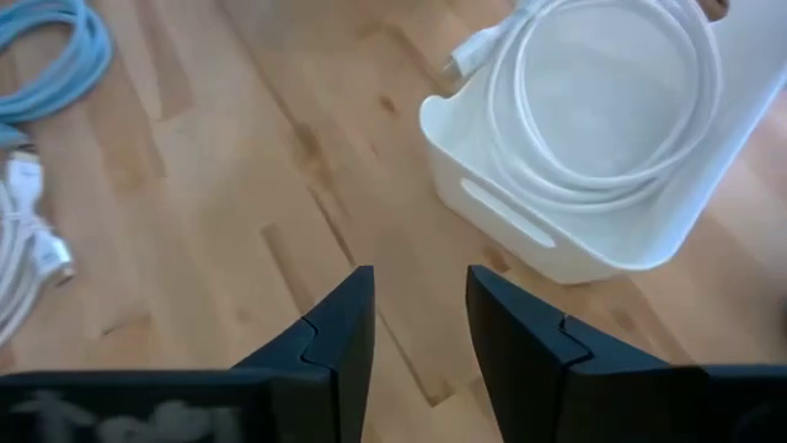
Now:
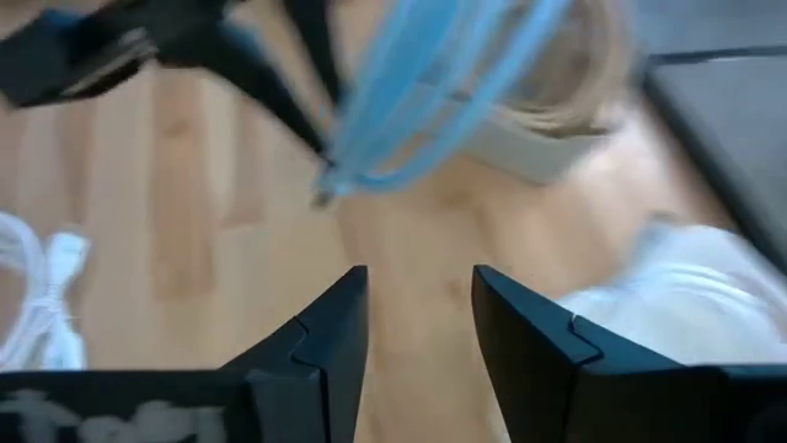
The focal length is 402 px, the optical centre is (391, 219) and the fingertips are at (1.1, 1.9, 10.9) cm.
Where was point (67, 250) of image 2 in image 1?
[25, 173]
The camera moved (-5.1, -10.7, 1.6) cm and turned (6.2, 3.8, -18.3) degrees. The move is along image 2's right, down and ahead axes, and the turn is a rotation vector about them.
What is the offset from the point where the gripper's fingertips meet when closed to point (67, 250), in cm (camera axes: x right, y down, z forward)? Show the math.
Match in image 1: (25, 173)
Lens distortion: small
Without the rotation = (25, 173) rotated by (-6.2, -3.8, 18.3) degrees = (11, 93)
Shift in y = 93 - 250 = -157 px
Pixels from centre = 93 - 219 = -126 px
Depth = (focal length × move down - pixels from centre × move ahead) / shift = (402 × (-10.7) - (-126) × 1.6) / (-157) = (-4301.4 - (-201.6)) / (-157) = -4099.8 / (-157) = 26.1 cm
Right of the camera ≈ -21.4 cm
Down from the camera ≈ 2.0 cm
Offset = (right, down, depth) - fingertips = (-21.4, 2.0, 26.1) - (1.1, 1.9, 10.9) = (-22.5, 0.1, 15.2) cm
Between the fingers? no
